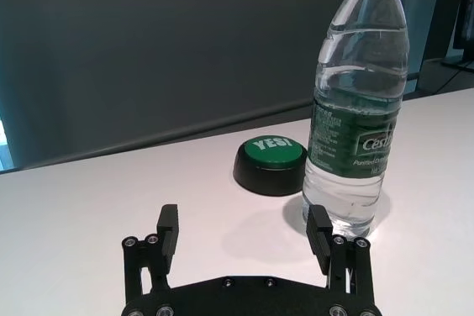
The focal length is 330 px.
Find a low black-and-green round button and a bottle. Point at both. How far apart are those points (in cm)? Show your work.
Low black-and-green round button: at (271, 160), depth ≈ 33.8 cm
Bottle: at (361, 71), depth ≈ 21.7 cm
Gap in the image plane ≈ 8.3 cm
Depth gap = 33.8 − 21.7 = 12.1 cm
Distance = √(gap in the image plane² + depth gap²) = √(8.3² + 12.1²) = 14.7 cm
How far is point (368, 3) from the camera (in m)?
0.213
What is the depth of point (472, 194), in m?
0.342
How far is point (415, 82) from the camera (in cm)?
121.7
